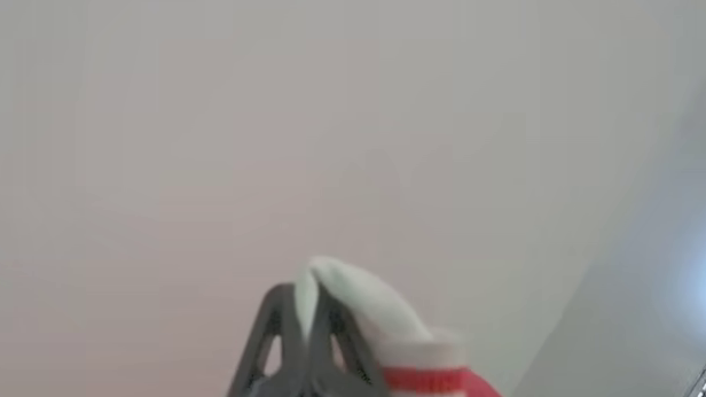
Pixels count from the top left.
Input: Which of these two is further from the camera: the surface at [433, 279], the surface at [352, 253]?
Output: The surface at [433, 279].
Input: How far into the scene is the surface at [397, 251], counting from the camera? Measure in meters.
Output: Depth: 0.414 m.
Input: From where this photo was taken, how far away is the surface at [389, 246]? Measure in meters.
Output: Roughly 0.408 m from the viewpoint.
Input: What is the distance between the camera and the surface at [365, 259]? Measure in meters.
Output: Approximately 0.397 m.
